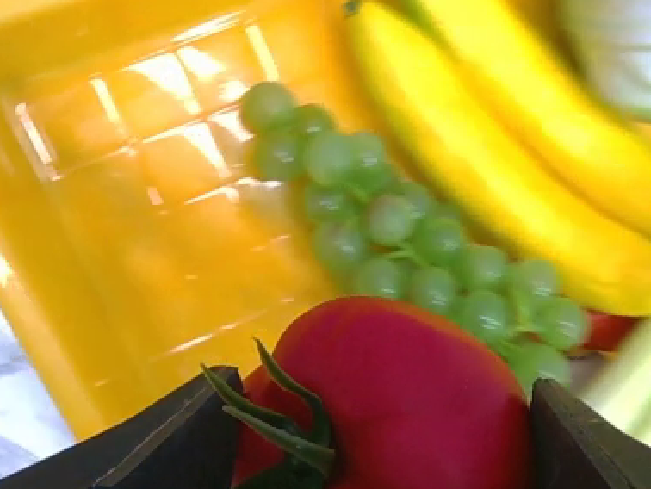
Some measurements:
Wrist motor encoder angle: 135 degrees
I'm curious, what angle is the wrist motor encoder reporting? 135 degrees
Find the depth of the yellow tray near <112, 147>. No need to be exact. The yellow tray near <112, 147> sits 26 cm from the camera.
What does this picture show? It shows a robot gripper at a red tomato above a yellow tray holding grapes and bananas.
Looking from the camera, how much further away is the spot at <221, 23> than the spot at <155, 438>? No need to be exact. The spot at <221, 23> sits deeper in the scene than the spot at <155, 438>, by 15 cm.
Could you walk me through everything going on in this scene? A gripper's dark fingers are around a shiny red tomato with a green stem, close to the camera. Beyond it, a bunch of green grapes and some yellow bananas lie in a yellow-orange plastic tray with a grid pattern on its base. A blurry pale object sits in the upper right corner, and a whitish surface shows at the lower left.
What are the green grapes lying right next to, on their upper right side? The yellow bananas
